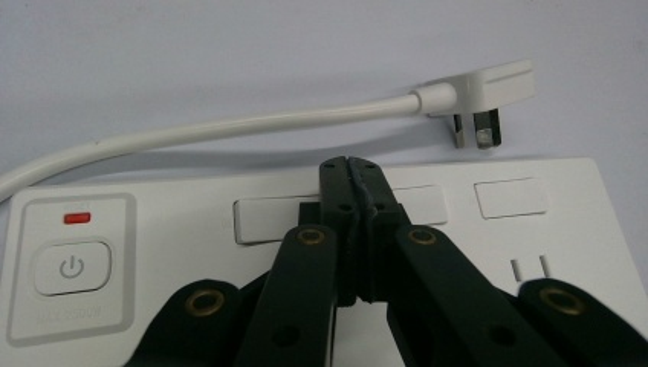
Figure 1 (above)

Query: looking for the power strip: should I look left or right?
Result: left
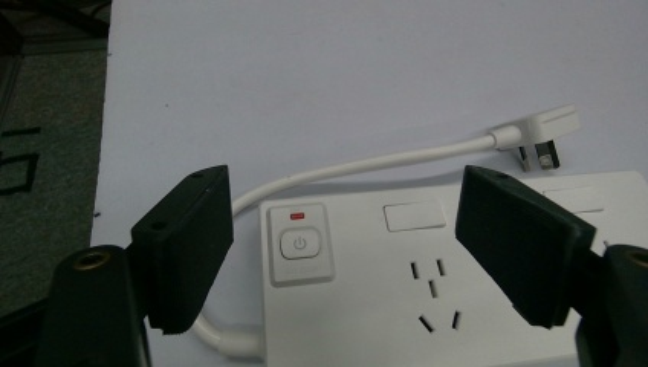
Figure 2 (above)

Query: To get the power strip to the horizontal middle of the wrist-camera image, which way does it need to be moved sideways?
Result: left
